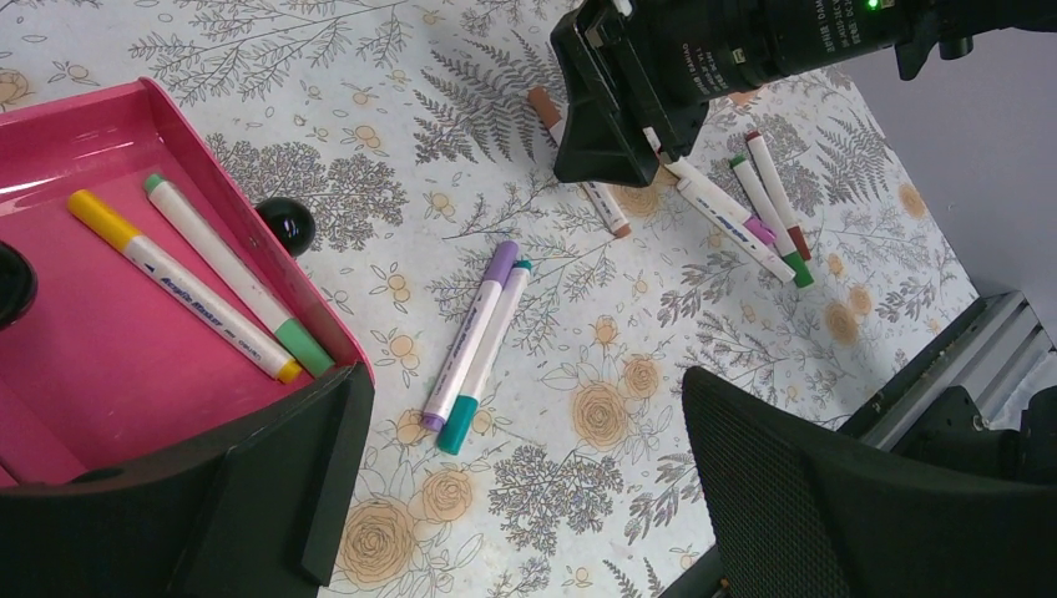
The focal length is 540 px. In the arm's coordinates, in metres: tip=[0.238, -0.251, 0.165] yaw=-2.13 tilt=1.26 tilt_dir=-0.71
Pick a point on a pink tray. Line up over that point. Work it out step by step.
Pink tray: at (122, 379)
Going straight down, the gripper lands at: (402, 433)
Error right in the image ≈ -0.124 m
Error up in the image ≈ 0.016 m
Image right, in the arm's axes = (cos(yaw), sin(yaw)) = (cos(-2.13), sin(-2.13)) = (-0.531, -0.848)
Image up, in the arm's axes = (-sin(yaw), cos(yaw)) = (0.848, -0.531)
Move = error right × image right + error up × image up = -0.124 × (-0.531, -0.848) + 0.016 × (0.848, -0.531) = (0.079, 0.097) m
Goal = tip + move = (0.238, -0.251) + (0.079, 0.097) = (0.317, -0.154) m
Distance to move = √(0.079² + 0.097²) = 0.125 m
Already lined up (within 0.02 m)? 0.125 ≥ 0.02, so no
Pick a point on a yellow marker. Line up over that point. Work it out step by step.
Yellow marker: at (86, 206)
Going straight down, the gripper lands at: (402, 433)
Error right in the image ≈ -0.152 m
Error up in the image ≈ 0.088 m
Image right, in the arm's axes = (cos(yaw), sin(yaw)) = (cos(-2.13), sin(-2.13)) = (-0.531, -0.848)
Image up, in the arm's axes = (-sin(yaw), cos(yaw)) = (0.848, -0.531)
Move = error right × image right + error up × image up = -0.152 × (-0.531, -0.848) + 0.088 × (0.848, -0.531) = (0.155, 0.082) m
Goal = tip + move = (0.238, -0.251) + (0.155, 0.082) = (0.393, -0.169) m
Distance to move = √(0.155² + 0.082²) = 0.175 m
Already lined up (within 0.02 m)? 0.175 ≥ 0.02, so no
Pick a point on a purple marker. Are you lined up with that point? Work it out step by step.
Purple marker: at (471, 333)
Going straight down, the gripper lands at: (402, 433)
Error right in the image ≈ 0.032 m
Error up in the image ≈ 0.057 m
Image right, in the arm's axes = (cos(yaw), sin(yaw)) = (cos(-2.13), sin(-2.13)) = (-0.531, -0.848)
Image up, in the arm's axes = (-sin(yaw), cos(yaw)) = (0.848, -0.531)
Move = error right × image right + error up × image up = 0.032 × (-0.531, -0.848) + 0.057 × (0.848, -0.531) = (0.031, -0.057) m
Goal = tip + move = (0.238, -0.251) + (0.031, -0.057) = (0.269, -0.308) m
Distance to move = √(0.031² + (-0.057)²) = 0.065 m
Lined up (within 0.02 m)? 0.065 ≥ 0.02, so no
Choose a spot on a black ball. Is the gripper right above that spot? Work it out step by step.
Black ball: at (288, 218)
Going straight down, the gripper lands at: (402, 433)
Error right in the image ≈ -0.070 m
Error up in the image ≈ 0.093 m
Image right, in the arm's axes = (cos(yaw), sin(yaw)) = (cos(-2.13), sin(-2.13)) = (-0.531, -0.848)
Image up, in the arm's axes = (-sin(yaw), cos(yaw)) = (0.848, -0.531)
Move = error right × image right + error up × image up = -0.070 × (-0.531, -0.848) + 0.093 × (0.848, -0.531) = (0.116, 0.010) m
Goal = tip + move = (0.238, -0.251) + (0.116, 0.010) = (0.354, -0.241) m
Distance to move = √(0.116² + 0.010²) = 0.116 m
Lined up (within 0.02 m)? 0.116 ≥ 0.02, so no
